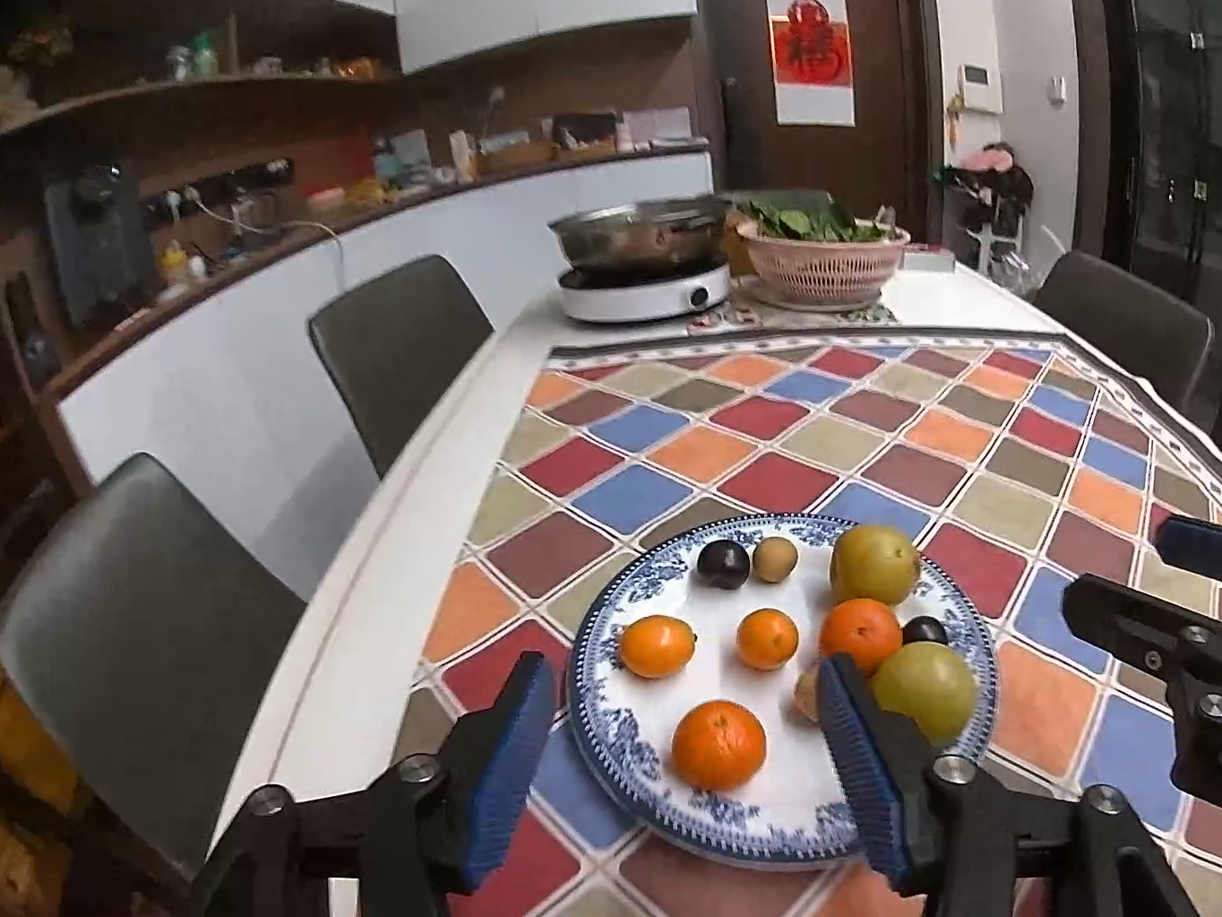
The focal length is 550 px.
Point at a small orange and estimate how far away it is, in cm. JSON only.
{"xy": [654, 648], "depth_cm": 26.0}
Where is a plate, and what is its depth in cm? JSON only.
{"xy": [788, 817], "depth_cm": 20.2}
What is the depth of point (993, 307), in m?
0.732
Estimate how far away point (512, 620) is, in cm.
31.5
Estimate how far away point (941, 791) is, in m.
0.070
